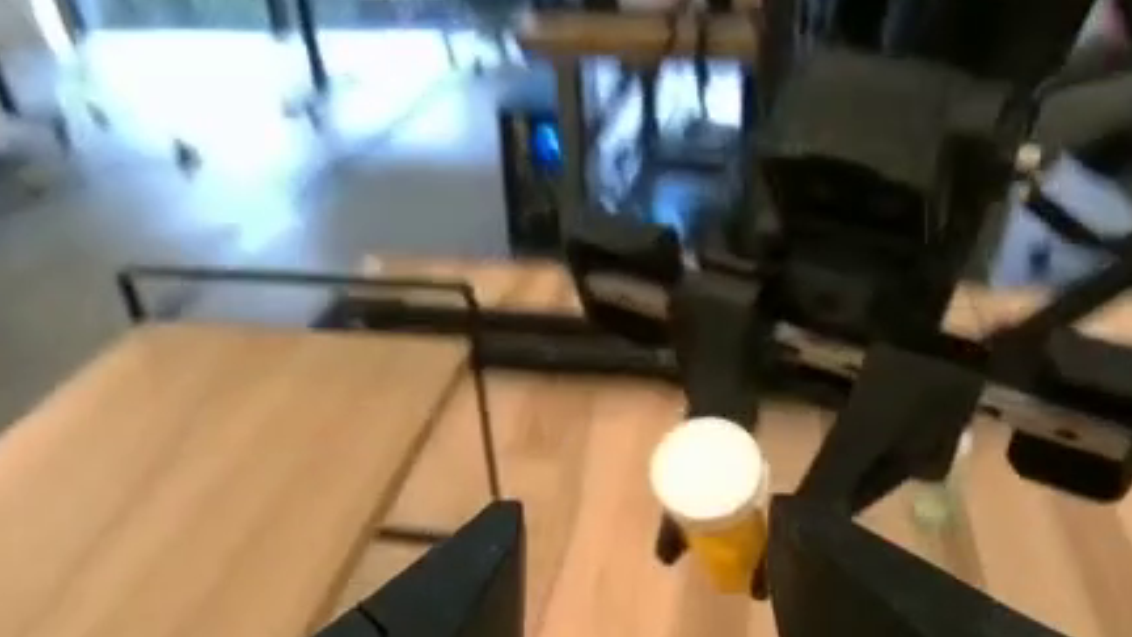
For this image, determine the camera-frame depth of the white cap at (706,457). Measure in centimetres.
Around 19.6cm.

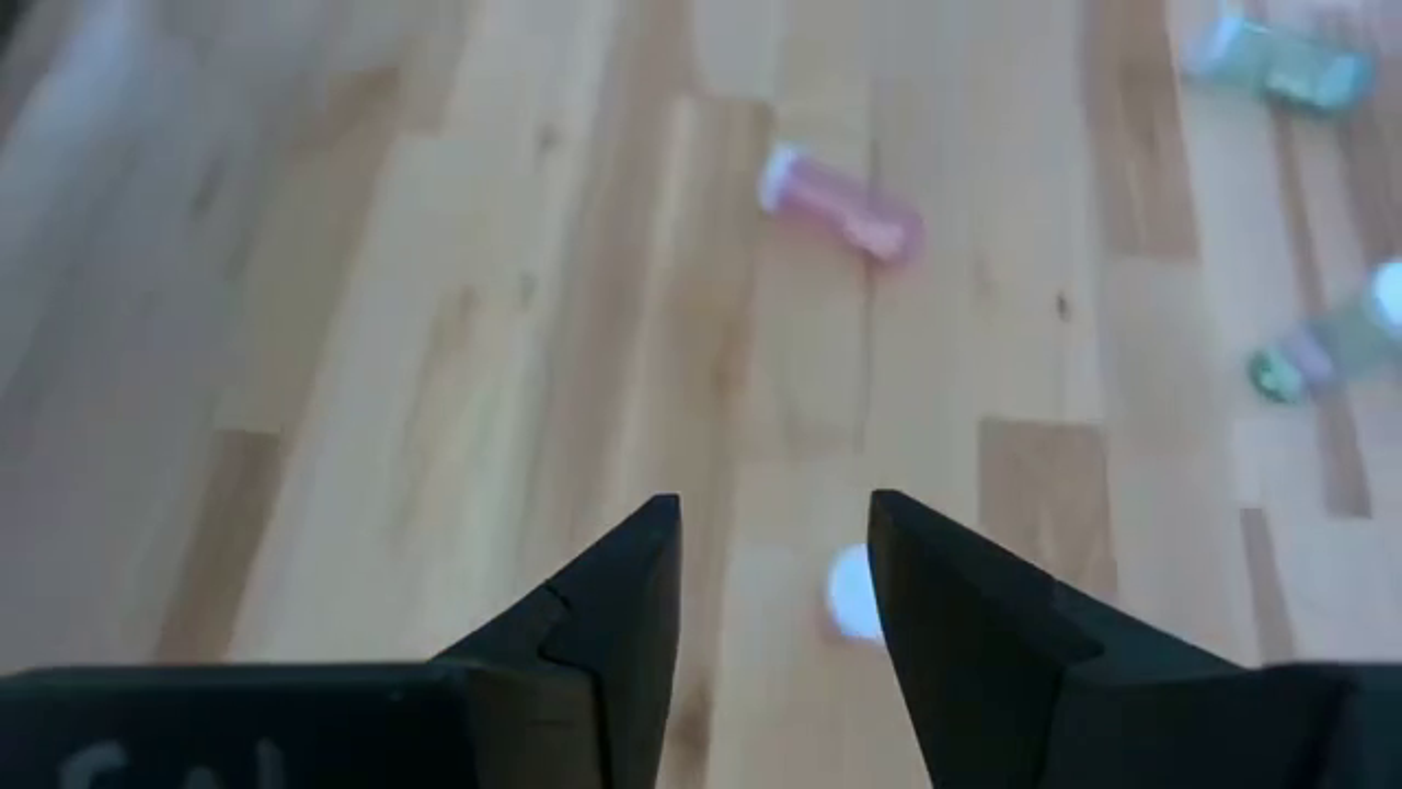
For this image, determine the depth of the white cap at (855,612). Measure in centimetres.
Around 18.7cm.

